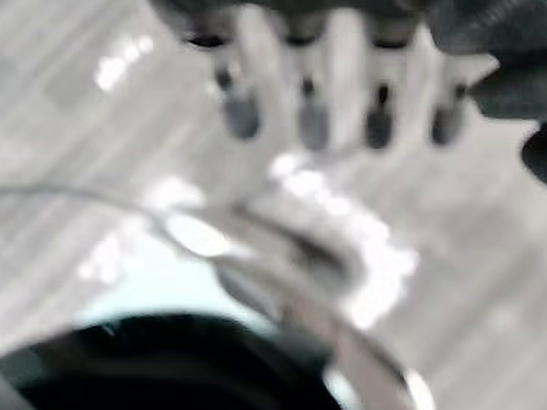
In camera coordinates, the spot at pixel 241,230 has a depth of 58.3 centimeters.
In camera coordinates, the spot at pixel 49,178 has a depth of 59.4 centimeters.
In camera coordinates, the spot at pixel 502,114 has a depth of 6.8 centimeters.
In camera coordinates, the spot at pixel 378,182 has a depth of 57.6 centimeters.
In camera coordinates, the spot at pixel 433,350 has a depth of 58.1 centimeters.
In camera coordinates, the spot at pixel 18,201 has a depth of 59.7 centimeters.
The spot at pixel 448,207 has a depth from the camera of 57.5 centimeters.
